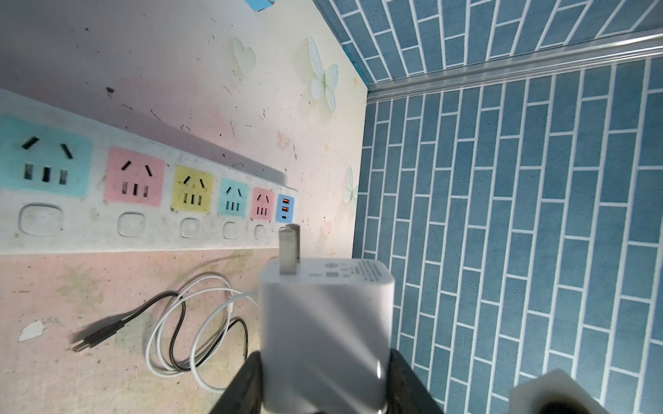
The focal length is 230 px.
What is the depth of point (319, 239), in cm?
46.5
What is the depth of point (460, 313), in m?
0.560
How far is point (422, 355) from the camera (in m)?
0.601
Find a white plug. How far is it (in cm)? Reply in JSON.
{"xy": [325, 299], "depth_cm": 7.8}
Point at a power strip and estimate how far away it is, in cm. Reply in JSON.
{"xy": [100, 188], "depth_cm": 14.7}
